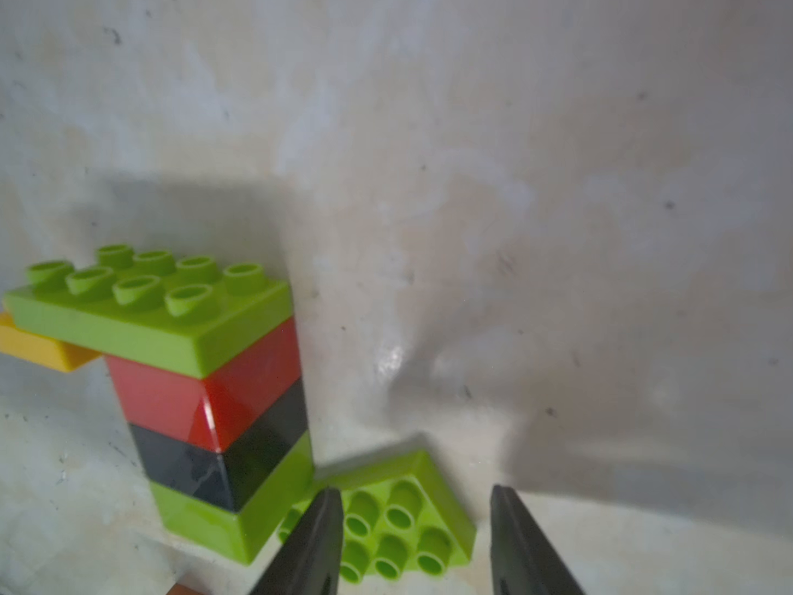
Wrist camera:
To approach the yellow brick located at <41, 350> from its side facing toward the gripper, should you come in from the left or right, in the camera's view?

right

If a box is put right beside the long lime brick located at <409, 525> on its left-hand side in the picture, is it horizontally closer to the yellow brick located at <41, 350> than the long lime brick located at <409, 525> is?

yes

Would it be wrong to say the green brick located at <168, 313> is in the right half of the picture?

yes

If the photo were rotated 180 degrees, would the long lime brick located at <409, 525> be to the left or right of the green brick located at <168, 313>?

left

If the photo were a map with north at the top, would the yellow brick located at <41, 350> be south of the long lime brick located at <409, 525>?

no

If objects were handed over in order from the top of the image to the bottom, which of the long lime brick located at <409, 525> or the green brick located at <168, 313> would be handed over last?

the long lime brick

